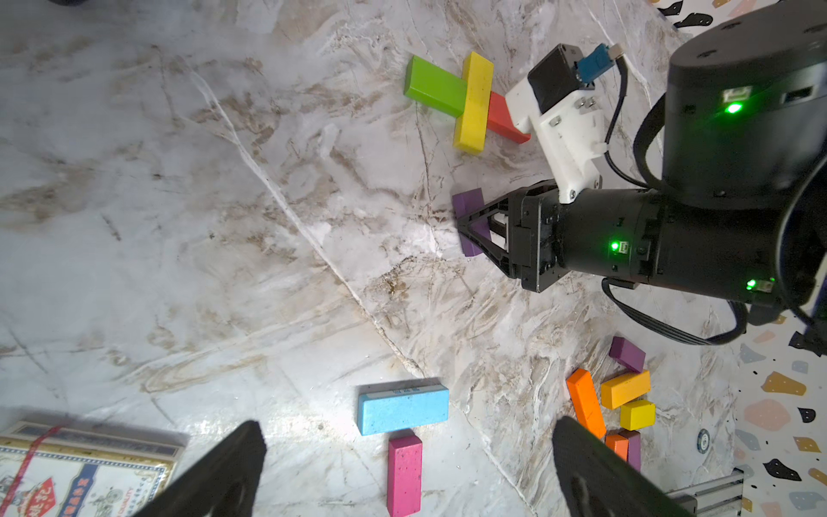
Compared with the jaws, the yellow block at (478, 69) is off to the right.
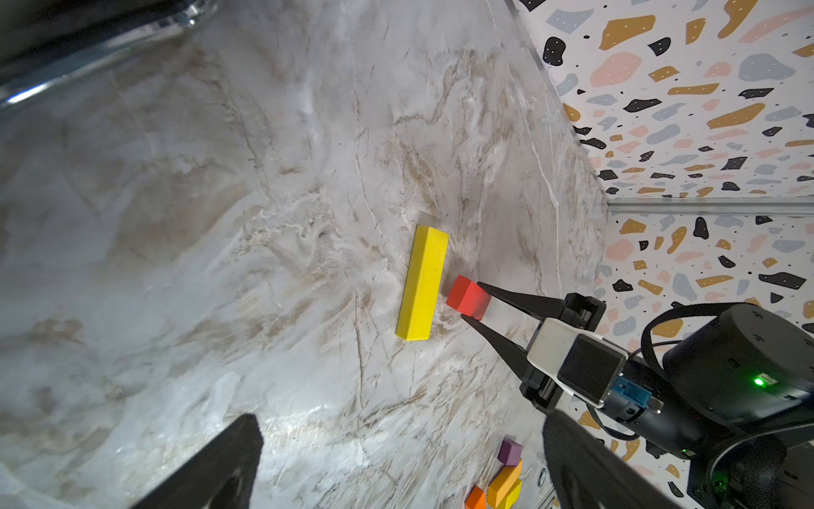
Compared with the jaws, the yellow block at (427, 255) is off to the right.
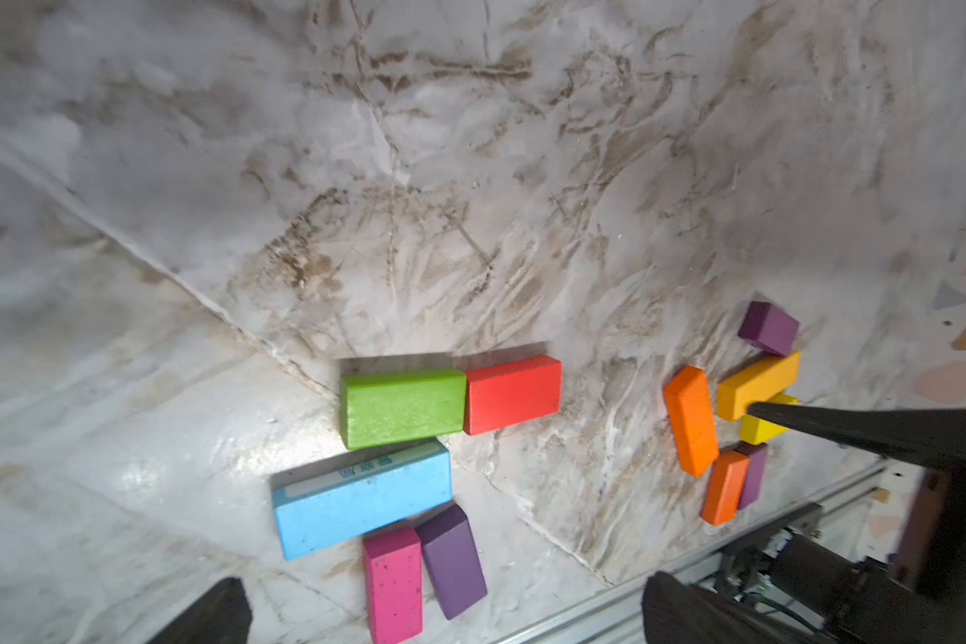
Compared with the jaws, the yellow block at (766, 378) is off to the right.
